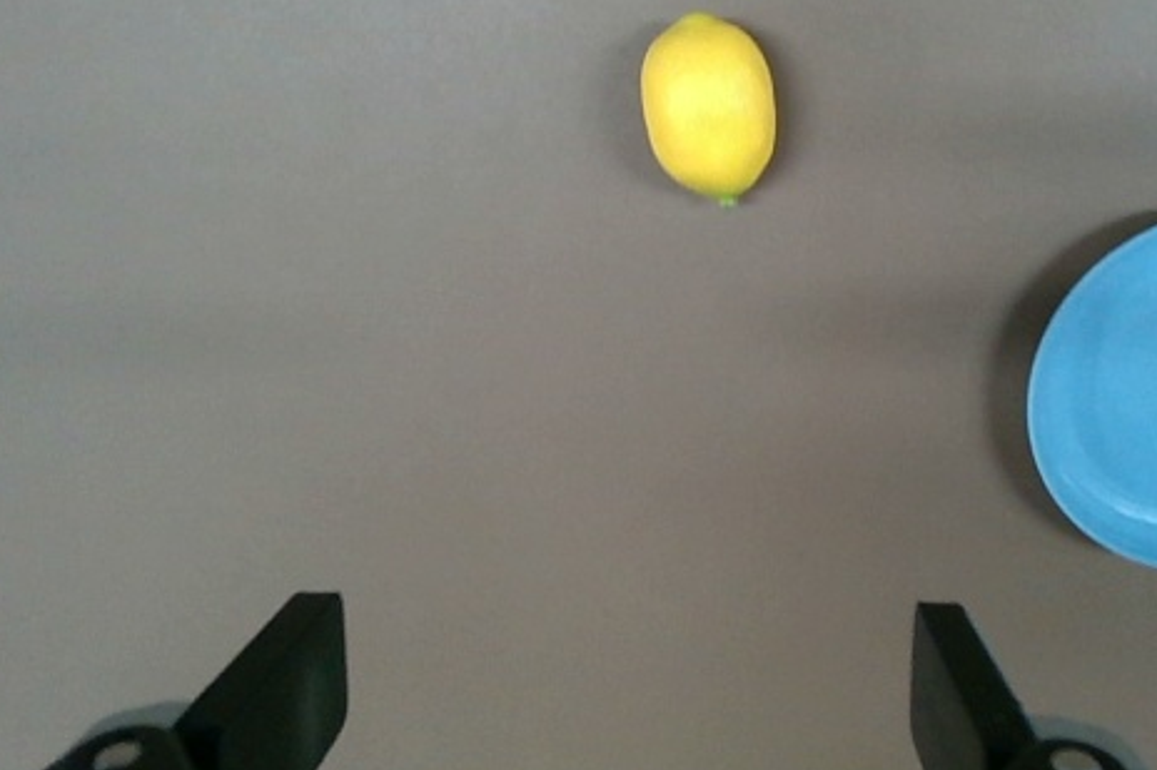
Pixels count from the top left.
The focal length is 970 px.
breadth of the lemon - 0.060 metres.
camera depth of the lemon - 0.440 metres.
